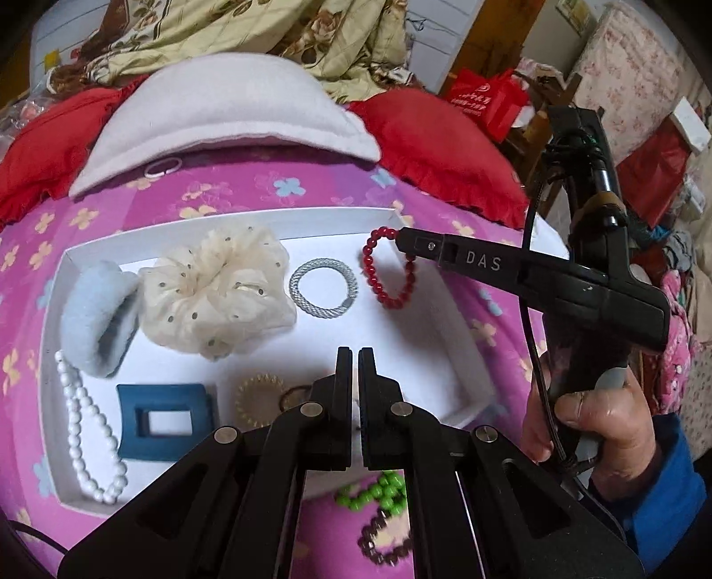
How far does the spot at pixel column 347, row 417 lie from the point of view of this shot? 8.1 centimetres.
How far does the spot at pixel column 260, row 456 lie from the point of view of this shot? 6.3 centimetres.
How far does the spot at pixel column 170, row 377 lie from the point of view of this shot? 15.5 centimetres.
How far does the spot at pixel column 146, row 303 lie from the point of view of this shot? 15.2 centimetres.
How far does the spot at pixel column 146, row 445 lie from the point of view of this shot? 10.6 centimetres.
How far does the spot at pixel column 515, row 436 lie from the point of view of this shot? 20.1 centimetres.
